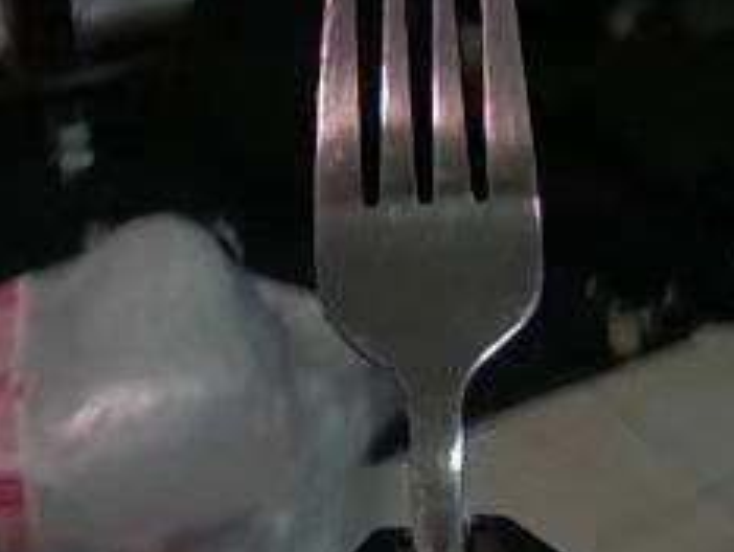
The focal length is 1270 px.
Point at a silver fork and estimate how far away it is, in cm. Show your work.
Pixel: (425, 274)
Edge pixels: (319, 270), (541, 257)
Span in the image = sqrt((541 - 319)^2 + (270 - 257)^2) = 222 px
Physical span: about 2.1 cm
Depth = focal length * physical span / span in the image = 1270 * 2.1 / 222 = 12.0 cm
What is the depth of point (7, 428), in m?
0.91
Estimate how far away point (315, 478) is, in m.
1.06
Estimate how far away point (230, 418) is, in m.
0.92
